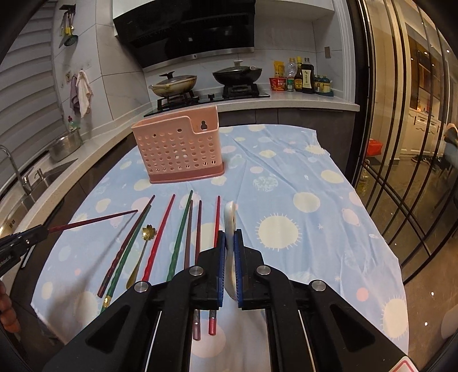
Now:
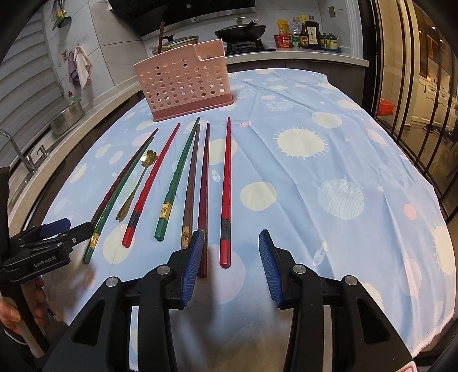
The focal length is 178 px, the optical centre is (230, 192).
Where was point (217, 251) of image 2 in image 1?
[206, 324]
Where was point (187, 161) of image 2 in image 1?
[182, 244]
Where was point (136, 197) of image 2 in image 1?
[141, 272]
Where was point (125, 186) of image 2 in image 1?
[129, 256]
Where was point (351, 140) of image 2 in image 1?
[324, 226]
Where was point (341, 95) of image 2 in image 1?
[326, 162]
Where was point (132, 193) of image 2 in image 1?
[137, 266]
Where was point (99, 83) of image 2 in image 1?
[98, 114]
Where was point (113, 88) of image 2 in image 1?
[112, 122]
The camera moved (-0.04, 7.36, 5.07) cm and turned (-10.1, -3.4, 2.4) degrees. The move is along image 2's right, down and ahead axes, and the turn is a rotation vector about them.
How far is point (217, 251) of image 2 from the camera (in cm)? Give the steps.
In image 1: (206, 324)
Lens distortion: too large to triangulate
Estimated depth: about 13.2 cm
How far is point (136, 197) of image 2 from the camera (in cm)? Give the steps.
In image 1: (141, 272)
Lens distortion: too large to triangulate
Estimated depth: about 19.1 cm
